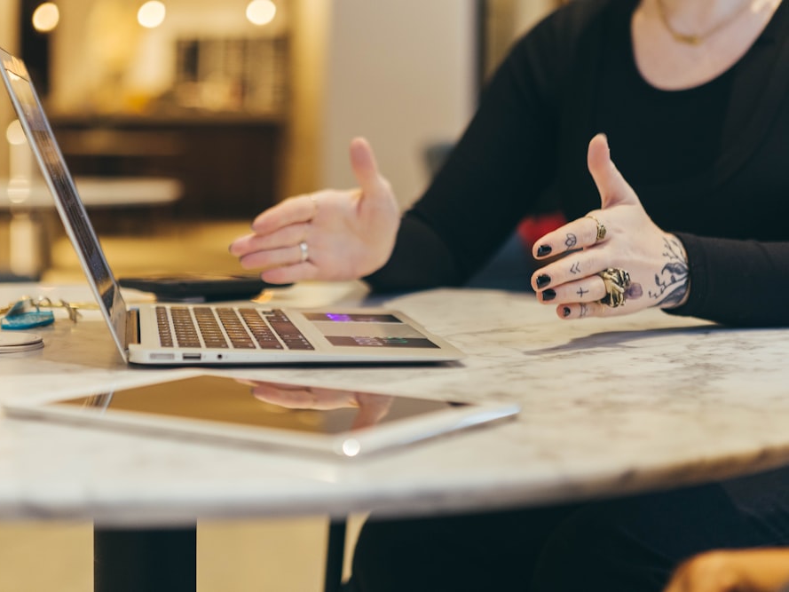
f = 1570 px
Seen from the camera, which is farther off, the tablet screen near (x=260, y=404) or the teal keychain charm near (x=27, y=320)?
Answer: the teal keychain charm
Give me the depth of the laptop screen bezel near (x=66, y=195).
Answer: 100.5cm
